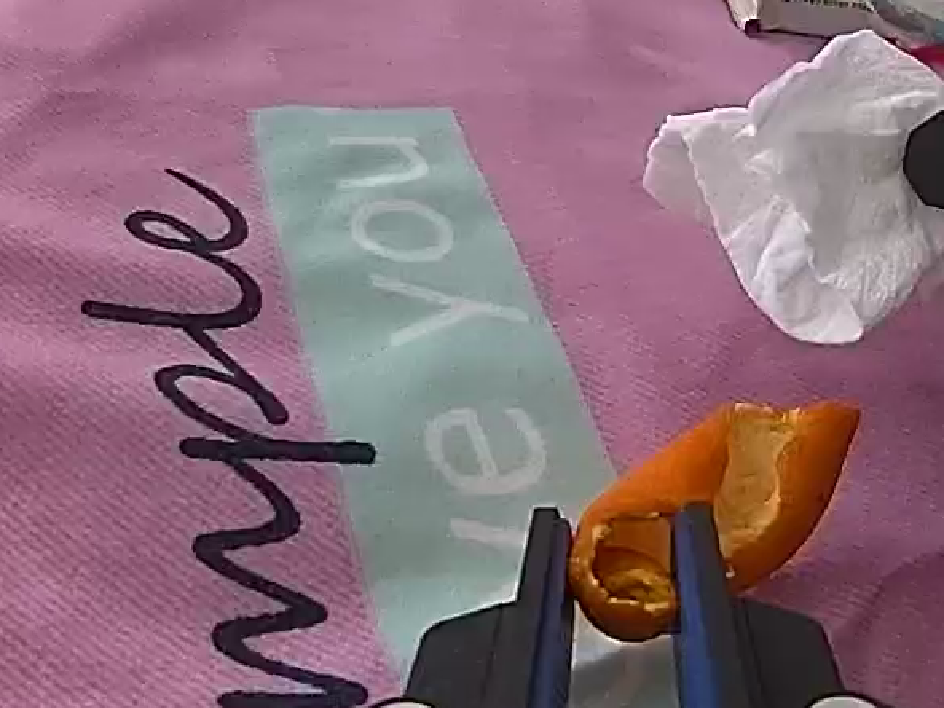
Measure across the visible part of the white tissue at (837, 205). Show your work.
Actual size ~ 4.3 cm
Edges: (776, 79), (889, 313)
Size in pixels = sqrt((889 - 776)**2 + (313 - 79)**2) = 260 px
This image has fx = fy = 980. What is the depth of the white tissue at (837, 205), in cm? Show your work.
Distance from the camera = focal length * actual size / size in pixels = 980 * 4.3 / 260 = 16.2 cm
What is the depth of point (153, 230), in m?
0.158
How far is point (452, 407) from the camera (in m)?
0.151
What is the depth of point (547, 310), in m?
0.172
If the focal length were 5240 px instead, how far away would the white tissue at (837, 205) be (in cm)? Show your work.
Distance from the camera = focal length * actual size / size in pixels = 5240 * 4.3 / 260 = 86.7 cm
